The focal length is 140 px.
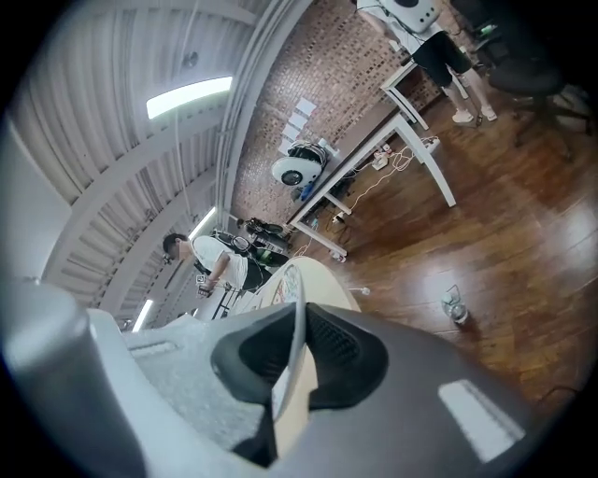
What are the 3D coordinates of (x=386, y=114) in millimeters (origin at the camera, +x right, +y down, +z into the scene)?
(371, -540, 454)

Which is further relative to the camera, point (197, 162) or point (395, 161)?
point (197, 162)

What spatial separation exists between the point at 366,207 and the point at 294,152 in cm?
98.3

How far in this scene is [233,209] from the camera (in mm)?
4401

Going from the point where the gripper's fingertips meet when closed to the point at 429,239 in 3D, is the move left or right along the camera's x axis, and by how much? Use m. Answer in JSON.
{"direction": "right", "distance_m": 0.796}

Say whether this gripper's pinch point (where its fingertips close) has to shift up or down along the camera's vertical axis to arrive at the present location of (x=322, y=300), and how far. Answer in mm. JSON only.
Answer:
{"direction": "down", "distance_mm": 64}

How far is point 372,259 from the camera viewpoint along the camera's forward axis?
42.55 inches

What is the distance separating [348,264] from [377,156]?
1.498m

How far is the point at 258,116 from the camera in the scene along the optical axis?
205.3 centimetres

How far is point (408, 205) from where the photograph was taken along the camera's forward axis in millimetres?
979

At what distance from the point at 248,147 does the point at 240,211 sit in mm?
2222

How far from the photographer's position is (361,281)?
1.060m

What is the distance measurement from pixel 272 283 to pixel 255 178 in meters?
3.215

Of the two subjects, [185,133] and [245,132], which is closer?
[185,133]

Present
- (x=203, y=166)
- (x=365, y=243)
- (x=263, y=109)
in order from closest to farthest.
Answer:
(x=365, y=243) → (x=263, y=109) → (x=203, y=166)

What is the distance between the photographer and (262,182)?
324.3 cm

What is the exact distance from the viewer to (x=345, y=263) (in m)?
1.372

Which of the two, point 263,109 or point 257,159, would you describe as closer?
point 263,109

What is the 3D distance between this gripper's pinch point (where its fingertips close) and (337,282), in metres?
0.152

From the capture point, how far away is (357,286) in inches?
42.17

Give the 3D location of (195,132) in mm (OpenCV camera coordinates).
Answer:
(-1559, -1521, 1491)

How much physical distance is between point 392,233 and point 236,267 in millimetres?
1341

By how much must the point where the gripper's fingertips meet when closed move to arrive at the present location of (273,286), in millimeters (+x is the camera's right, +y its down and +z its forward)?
(-116, 158, 463)

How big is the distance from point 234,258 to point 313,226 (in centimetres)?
192.3

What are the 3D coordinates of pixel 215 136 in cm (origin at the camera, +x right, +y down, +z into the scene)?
(-181.9, -207.7, 231.9)

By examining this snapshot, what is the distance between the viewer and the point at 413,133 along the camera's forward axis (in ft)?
1.482

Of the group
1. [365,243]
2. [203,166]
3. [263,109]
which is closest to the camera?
[365,243]
